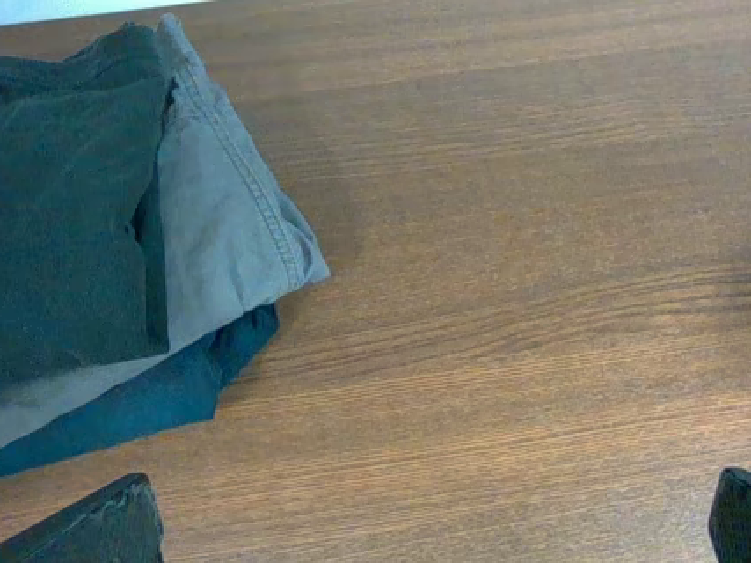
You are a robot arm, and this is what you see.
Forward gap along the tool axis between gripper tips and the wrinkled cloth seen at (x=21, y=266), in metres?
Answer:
0.196 meters.
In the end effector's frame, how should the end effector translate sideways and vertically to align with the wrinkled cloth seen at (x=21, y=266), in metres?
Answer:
Left 0.214 meters and down 0.040 meters.
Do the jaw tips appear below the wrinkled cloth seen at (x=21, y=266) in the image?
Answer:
Yes.
